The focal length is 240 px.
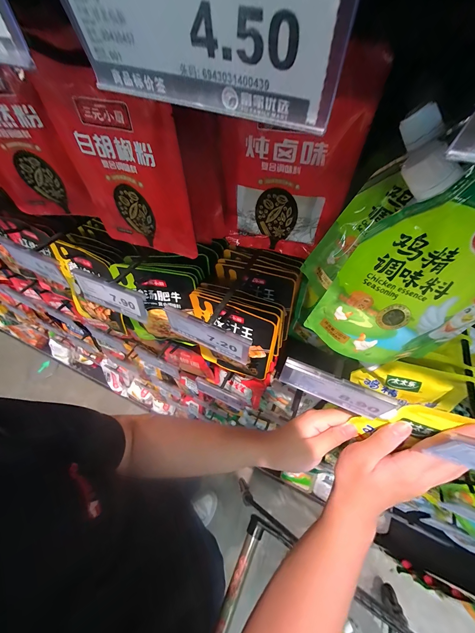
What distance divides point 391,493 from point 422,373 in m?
0.139

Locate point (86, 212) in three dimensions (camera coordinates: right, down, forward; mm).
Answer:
(-192, -133, 306)

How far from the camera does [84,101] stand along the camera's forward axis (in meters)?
0.181

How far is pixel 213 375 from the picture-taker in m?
0.616

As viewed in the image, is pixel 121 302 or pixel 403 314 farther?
pixel 121 302

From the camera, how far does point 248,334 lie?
13.48 inches

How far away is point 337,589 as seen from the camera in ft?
0.842

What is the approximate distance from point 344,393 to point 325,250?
13.9 cm

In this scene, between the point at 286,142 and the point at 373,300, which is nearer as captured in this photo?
the point at 373,300

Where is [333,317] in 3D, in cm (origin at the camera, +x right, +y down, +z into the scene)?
(8.1, 0.1, 20.0)

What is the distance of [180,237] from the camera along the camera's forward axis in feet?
0.825

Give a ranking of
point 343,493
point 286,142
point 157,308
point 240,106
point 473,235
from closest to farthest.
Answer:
point 240,106 < point 473,235 < point 286,142 < point 343,493 < point 157,308

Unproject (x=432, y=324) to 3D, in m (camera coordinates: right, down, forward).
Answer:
(0.146, 0.006, 0.179)

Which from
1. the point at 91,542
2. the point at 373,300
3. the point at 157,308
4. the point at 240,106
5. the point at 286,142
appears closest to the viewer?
the point at 240,106

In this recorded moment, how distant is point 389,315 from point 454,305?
41mm

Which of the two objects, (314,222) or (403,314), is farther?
(314,222)

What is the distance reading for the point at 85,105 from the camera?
0.184 meters

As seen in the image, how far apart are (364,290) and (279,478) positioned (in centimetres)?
127.7

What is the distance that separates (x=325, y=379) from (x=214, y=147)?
233 millimetres

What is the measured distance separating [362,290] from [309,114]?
12.9 cm

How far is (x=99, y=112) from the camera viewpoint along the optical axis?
0.603 feet

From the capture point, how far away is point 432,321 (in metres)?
0.177

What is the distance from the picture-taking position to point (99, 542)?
0.760ft
